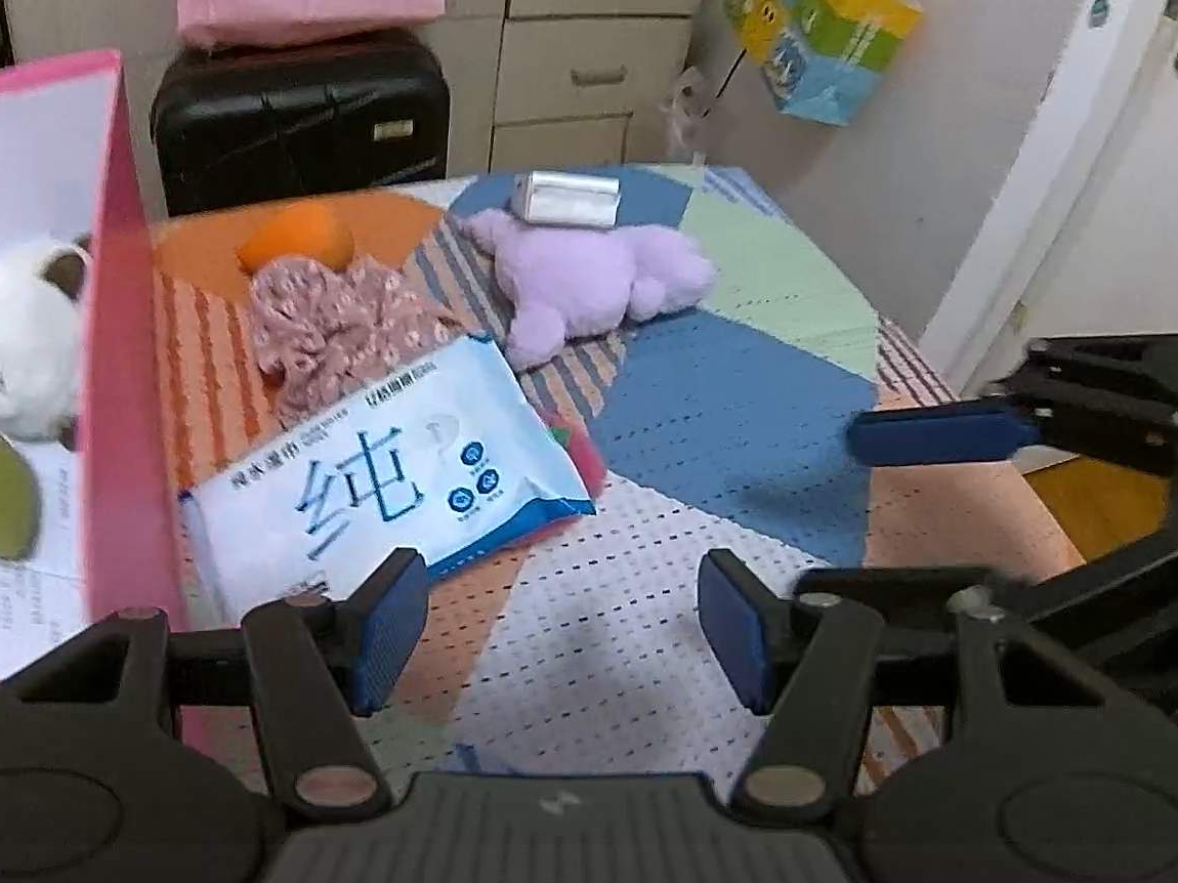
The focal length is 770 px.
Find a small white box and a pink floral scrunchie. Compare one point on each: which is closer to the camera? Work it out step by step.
Small white box: at (573, 201), depth ≈ 34.1 cm
Pink floral scrunchie: at (332, 319), depth ≈ 28.9 cm
Depths: 28.9 < 34.1
Closer to the camera: pink floral scrunchie
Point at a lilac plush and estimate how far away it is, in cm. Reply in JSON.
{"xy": [598, 288], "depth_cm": 33.2}
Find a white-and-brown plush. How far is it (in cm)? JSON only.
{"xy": [19, 339], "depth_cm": 22.2}
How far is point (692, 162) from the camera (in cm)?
118.5
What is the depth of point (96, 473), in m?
0.146
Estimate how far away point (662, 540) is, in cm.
28.4
